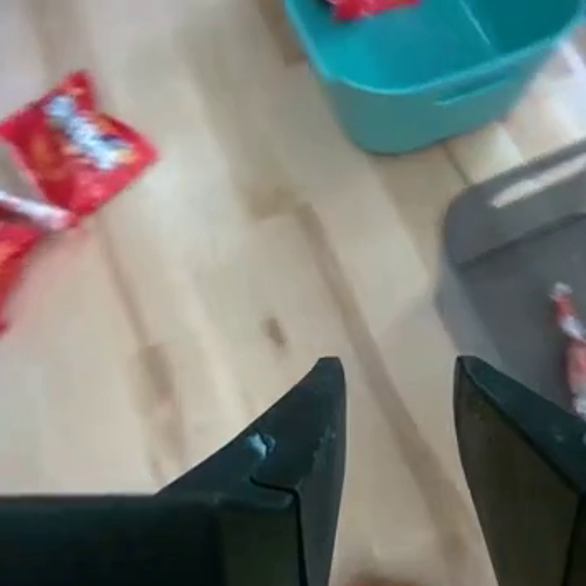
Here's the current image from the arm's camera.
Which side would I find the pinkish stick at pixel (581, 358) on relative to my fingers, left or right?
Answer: Easy: right.
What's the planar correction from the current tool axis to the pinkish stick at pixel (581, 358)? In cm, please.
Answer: You'd move 11cm right and 8cm down.
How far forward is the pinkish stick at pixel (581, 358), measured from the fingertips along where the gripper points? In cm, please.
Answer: Still 16cm.
